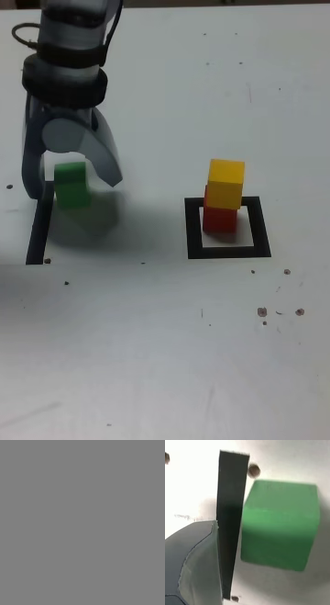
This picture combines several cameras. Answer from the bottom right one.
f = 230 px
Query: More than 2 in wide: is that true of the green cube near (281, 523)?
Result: no
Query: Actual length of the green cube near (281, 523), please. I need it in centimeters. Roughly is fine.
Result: 5 cm
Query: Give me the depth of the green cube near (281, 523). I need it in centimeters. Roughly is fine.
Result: 12 cm
